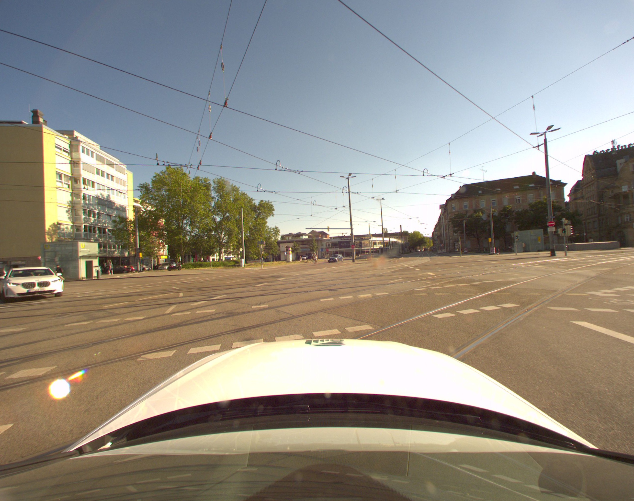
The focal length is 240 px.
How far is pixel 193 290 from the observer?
1235 centimetres

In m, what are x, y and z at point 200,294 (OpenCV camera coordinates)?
(-5.55, 2.08, 10.90)

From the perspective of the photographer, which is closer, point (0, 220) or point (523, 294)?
point (523, 294)

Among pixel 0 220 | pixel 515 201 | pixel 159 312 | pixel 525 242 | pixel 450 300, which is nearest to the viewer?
pixel 450 300

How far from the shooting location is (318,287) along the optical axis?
36.6ft

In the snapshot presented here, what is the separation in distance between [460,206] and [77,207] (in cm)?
8474

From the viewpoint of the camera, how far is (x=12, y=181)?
3494 centimetres

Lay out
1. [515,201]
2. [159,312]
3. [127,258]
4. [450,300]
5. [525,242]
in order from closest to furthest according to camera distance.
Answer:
[450,300] < [159,312] < [525,242] < [127,258] < [515,201]

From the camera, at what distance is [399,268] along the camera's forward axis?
2037 centimetres

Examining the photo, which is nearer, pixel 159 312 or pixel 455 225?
pixel 159 312

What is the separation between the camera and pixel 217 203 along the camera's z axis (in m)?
48.2

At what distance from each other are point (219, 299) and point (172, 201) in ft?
144

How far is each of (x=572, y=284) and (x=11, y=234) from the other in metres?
60.4

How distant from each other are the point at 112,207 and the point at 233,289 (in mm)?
52175

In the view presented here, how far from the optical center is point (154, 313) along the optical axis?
7.28 m

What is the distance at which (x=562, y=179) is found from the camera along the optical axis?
59295 mm

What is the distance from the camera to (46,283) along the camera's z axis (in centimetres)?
1208

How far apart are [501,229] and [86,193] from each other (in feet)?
286

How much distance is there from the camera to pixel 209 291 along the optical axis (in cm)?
1168

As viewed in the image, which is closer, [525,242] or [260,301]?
[260,301]

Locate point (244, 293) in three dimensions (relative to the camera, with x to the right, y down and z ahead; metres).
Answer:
(-3.31, 1.91, 10.24)

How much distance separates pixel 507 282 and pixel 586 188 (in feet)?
325

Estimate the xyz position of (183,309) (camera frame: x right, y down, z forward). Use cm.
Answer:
(-445, 191, 766)
